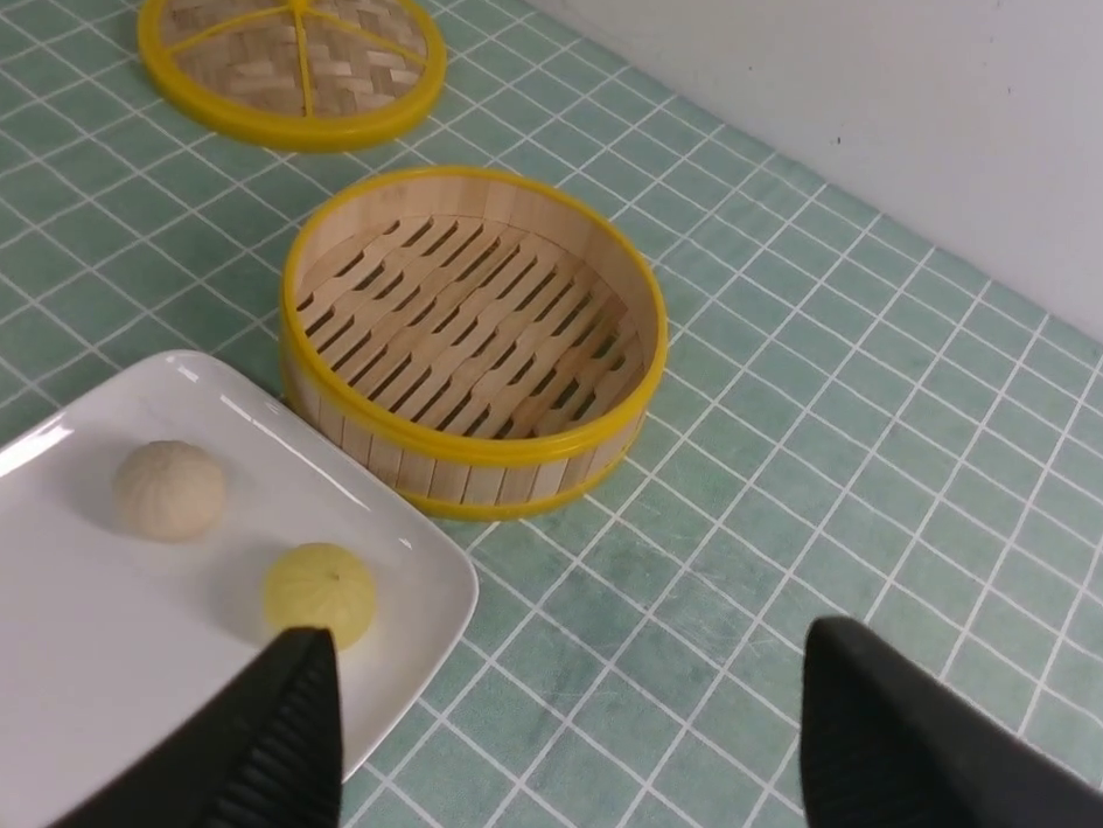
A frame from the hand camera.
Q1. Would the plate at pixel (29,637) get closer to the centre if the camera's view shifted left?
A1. yes

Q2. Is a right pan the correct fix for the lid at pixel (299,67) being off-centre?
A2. no

